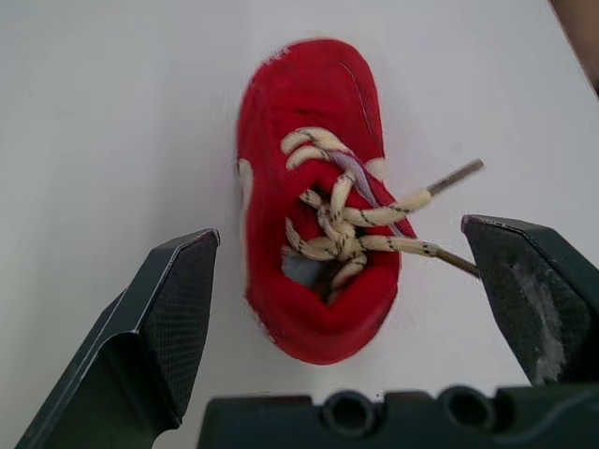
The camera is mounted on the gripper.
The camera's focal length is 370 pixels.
### What's the z-distance of the red shoe at pixel column 309, row 113 from the camera?
14.7 cm

### What's the z-distance of the point at column 148, row 315 from the camera?
6.2 cm

### What's the z-distance of the point at column 260, row 75 from the camera?
15.1 cm

### What's the z-distance of the point at column 292, row 84 from the camera?
14.9 cm

### What's the z-distance of the point at column 341, row 226 from the camera?
12.0 cm

### What's the z-distance of the point at column 376, row 210 from the camera?
12.1 cm

### Let me know the depth of the point at column 554, row 375.
6.6 cm

